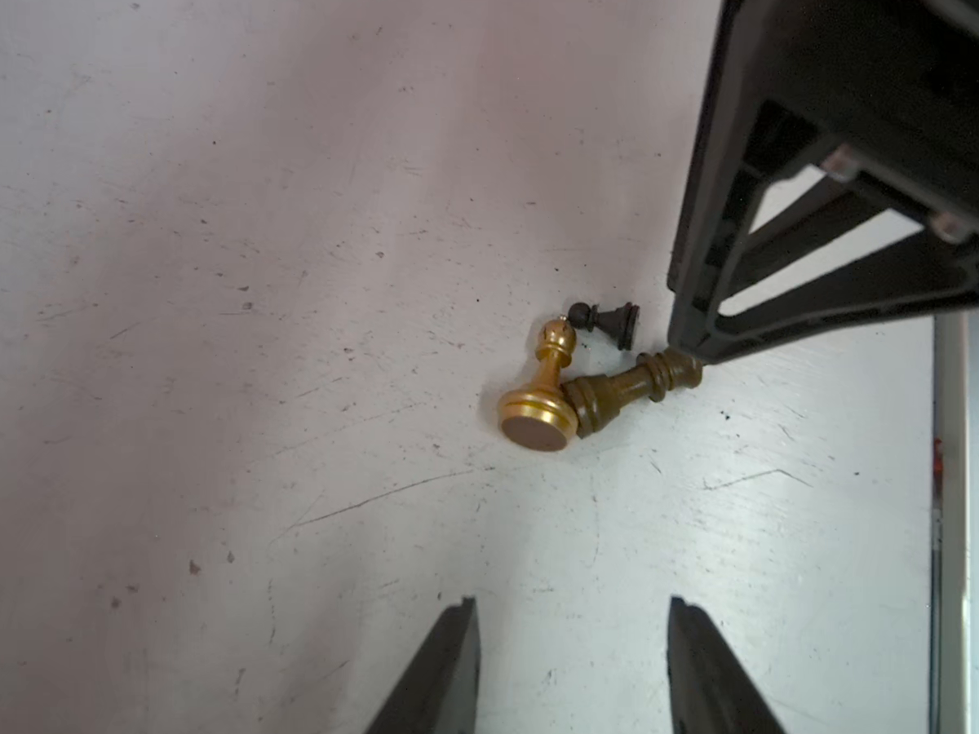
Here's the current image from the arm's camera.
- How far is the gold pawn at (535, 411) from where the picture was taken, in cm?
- About 15.7 centimeters
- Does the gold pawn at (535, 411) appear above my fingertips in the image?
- Yes
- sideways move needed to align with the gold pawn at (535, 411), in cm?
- 0.9 centimeters left
